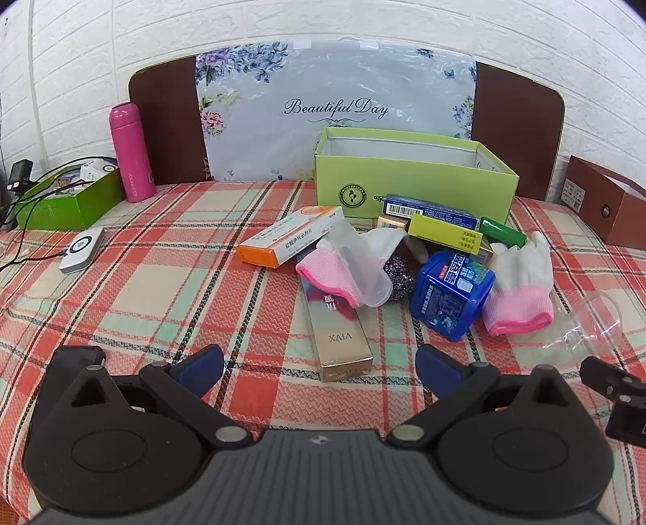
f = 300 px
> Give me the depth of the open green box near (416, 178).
34.7 cm
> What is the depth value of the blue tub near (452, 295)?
21.7 cm
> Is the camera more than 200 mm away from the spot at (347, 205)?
yes
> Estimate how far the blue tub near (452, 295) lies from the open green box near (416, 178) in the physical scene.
18.9 cm
